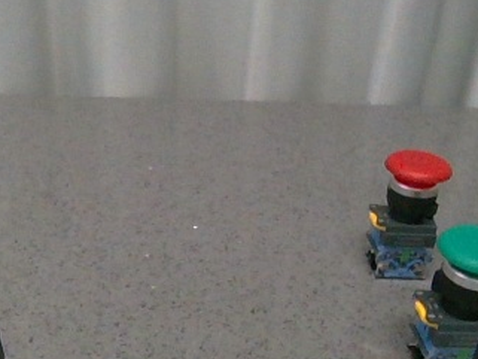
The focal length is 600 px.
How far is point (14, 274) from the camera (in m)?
0.379
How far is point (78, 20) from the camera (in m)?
0.655
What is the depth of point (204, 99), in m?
0.697
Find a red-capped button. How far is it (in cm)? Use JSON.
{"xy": [416, 169], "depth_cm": 35.0}
